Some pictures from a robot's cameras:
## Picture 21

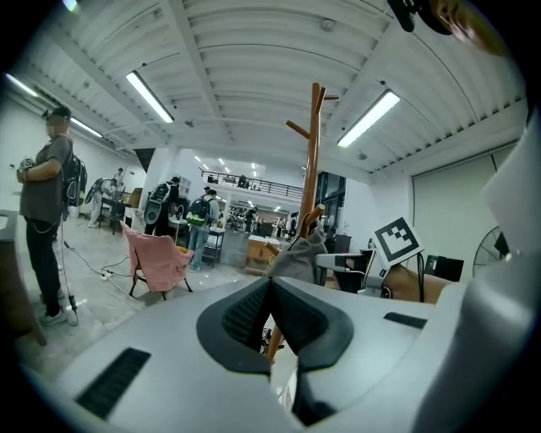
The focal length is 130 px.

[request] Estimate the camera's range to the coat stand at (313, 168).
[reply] 0.36 m.
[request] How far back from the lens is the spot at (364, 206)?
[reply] 3.36 m.
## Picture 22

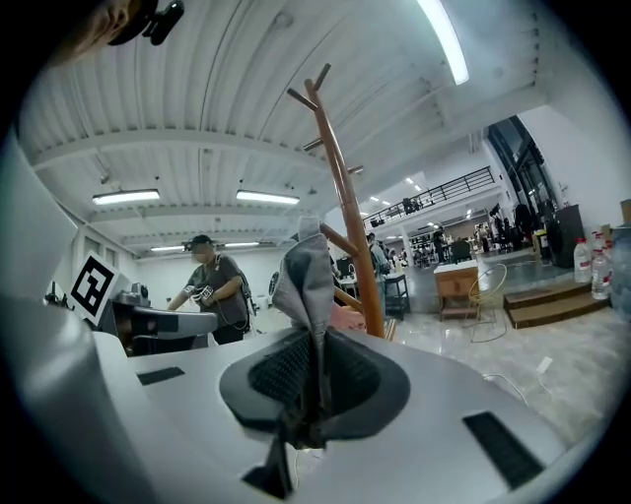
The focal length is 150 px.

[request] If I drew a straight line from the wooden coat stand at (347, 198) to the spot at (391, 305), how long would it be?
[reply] 3.22 m.
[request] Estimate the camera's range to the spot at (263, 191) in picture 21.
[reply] 4.31 m.
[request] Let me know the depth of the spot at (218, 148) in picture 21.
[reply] 3.20 m.
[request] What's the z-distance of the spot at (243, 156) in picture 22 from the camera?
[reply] 2.04 m.
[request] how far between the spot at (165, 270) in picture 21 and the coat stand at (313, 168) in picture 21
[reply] 1.66 m.
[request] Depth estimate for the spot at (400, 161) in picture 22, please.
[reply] 2.52 m.
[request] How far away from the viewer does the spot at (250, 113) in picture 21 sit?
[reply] 2.10 m.
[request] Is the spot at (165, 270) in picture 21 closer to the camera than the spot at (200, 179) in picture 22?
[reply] Yes.
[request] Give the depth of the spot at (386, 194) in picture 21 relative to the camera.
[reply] 2.65 m.
